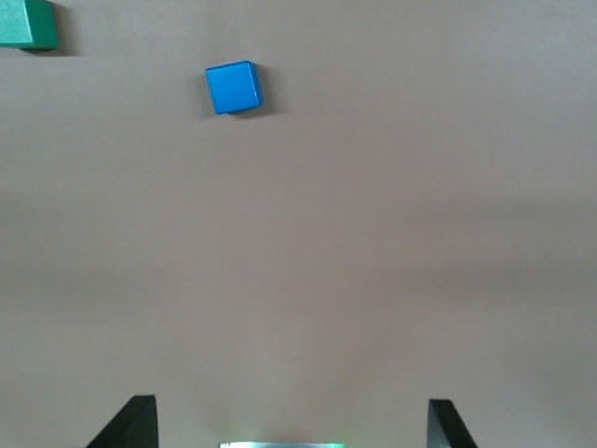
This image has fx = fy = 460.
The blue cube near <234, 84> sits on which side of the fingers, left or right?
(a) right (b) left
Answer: b
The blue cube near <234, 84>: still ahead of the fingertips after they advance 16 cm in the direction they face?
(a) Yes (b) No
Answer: a
